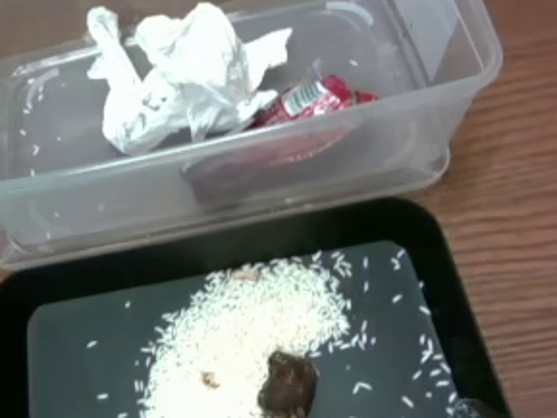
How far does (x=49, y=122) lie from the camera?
0.456m

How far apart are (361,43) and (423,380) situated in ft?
0.788

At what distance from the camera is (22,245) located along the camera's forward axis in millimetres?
409

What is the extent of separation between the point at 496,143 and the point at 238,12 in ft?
0.681

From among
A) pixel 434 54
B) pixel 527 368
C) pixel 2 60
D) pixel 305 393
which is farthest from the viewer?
pixel 2 60

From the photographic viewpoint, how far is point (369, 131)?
1.213ft

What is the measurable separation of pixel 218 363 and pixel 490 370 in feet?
0.471

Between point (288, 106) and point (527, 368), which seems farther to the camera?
point (288, 106)

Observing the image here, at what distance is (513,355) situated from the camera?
1.255 ft

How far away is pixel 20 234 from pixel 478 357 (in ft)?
0.920

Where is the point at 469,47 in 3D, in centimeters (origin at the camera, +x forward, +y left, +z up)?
(36.9, -10.1, 8.8)

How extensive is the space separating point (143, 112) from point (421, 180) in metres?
0.188

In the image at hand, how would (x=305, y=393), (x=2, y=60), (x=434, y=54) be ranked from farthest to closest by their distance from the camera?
1. (x=2, y=60)
2. (x=434, y=54)
3. (x=305, y=393)

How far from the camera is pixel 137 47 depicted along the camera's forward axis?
470mm

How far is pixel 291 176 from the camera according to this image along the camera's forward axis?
1.305 feet

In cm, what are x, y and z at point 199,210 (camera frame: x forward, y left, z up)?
(40.8, 5.2, -0.1)

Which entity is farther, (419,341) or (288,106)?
(288,106)

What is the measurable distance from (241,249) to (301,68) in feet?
0.497

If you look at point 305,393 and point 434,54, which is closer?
point 305,393

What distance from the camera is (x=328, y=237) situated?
0.404 m

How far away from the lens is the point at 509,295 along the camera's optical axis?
398 millimetres

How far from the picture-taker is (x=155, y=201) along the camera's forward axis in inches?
15.18

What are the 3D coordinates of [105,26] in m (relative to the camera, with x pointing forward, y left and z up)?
(0.451, 0.129, 0.137)
